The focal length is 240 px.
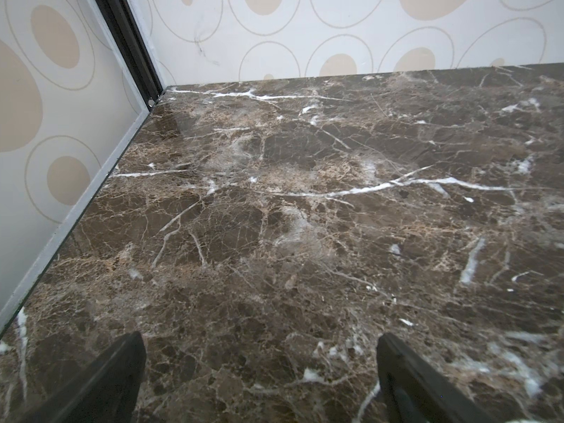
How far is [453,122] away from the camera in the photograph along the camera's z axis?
0.278m

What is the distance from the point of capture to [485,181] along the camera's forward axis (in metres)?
0.229

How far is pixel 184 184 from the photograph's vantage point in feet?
0.790

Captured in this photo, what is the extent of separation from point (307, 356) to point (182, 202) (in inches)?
6.55

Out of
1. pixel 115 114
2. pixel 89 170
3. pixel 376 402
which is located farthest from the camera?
pixel 115 114

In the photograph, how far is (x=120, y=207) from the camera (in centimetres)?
22.6

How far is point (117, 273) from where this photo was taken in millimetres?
184

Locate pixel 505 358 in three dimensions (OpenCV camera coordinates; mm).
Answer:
(127, 79, 150)

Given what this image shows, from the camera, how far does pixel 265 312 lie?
0.165 m

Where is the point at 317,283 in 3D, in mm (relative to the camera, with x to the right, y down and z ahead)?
(25, 49, 177)

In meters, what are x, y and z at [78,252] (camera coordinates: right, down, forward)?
(-0.185, 0.035, 0.196)

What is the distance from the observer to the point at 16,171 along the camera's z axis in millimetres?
217

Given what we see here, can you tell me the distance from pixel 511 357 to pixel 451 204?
10.6 cm

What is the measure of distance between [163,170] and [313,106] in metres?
0.202

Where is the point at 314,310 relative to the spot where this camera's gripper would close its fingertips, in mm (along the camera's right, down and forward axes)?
(31, 13, 71)

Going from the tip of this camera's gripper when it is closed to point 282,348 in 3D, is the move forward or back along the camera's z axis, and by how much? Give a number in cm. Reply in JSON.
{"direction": "forward", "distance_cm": 5.8}

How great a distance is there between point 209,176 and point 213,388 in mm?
176

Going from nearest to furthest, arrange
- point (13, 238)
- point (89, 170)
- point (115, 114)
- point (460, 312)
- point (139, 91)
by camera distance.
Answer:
point (460, 312) → point (13, 238) → point (89, 170) → point (115, 114) → point (139, 91)

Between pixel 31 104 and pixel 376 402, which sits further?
pixel 31 104

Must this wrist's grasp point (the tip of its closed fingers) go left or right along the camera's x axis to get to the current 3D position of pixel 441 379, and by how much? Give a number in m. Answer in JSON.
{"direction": "right", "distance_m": 0.056}

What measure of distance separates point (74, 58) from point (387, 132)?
0.394 m

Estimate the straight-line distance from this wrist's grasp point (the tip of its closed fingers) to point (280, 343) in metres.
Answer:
0.067

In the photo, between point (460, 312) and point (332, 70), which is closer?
point (460, 312)

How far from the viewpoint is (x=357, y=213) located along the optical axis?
0.212m

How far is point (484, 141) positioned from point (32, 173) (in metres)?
0.476

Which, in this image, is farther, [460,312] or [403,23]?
[403,23]

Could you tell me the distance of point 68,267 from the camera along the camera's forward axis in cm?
18.7
